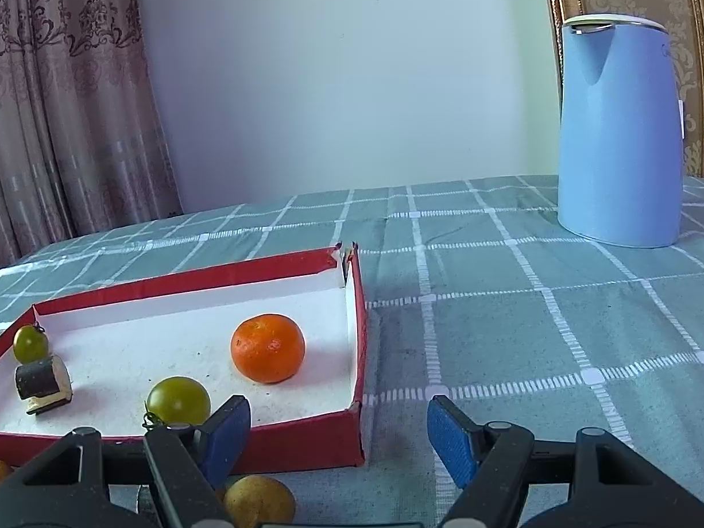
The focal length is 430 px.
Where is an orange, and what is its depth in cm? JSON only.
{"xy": [269, 345], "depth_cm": 24.2}
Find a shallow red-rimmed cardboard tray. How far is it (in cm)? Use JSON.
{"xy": [122, 336], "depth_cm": 33.1}
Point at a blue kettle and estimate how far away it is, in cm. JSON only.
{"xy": [619, 171], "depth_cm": 33.4}
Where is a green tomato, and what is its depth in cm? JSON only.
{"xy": [176, 399], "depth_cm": 20.4}
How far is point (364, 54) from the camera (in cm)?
98.1
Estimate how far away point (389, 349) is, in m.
0.269
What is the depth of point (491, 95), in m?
0.917
